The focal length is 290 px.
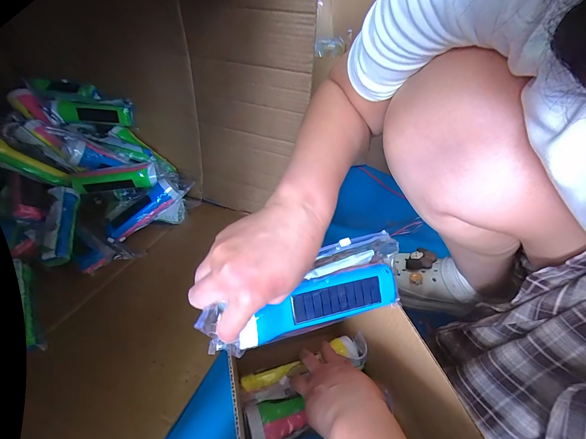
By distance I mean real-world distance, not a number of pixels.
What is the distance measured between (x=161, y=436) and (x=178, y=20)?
599 millimetres

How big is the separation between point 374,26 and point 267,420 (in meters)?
0.41

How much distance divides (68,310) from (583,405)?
0.64 metres

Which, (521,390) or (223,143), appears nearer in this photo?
(521,390)

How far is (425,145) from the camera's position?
8.92 inches

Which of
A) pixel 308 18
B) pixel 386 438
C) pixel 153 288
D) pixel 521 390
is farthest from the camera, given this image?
pixel 153 288

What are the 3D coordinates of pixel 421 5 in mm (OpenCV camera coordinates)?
(83, -139, 188)

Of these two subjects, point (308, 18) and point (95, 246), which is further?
point (95, 246)

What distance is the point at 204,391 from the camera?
1.289 ft

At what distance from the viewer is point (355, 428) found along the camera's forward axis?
0.722 feet

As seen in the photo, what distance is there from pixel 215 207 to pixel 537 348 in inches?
24.17

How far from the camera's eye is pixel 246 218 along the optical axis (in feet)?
0.78

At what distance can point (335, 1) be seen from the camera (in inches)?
42.89

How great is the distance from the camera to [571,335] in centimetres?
25.3

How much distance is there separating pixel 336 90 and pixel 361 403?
30.9cm

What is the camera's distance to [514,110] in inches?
7.49

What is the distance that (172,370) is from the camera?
415 millimetres

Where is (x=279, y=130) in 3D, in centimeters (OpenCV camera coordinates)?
(-2.6, -17.6, 57.3)

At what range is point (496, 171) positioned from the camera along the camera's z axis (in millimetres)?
209

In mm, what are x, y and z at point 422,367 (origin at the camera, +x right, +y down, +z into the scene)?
(125, 143, 278)

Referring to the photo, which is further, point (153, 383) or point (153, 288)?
point (153, 288)

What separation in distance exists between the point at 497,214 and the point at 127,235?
615mm

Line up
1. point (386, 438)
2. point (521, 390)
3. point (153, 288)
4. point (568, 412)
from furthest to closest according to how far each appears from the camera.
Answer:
point (153, 288) → point (521, 390) → point (568, 412) → point (386, 438)
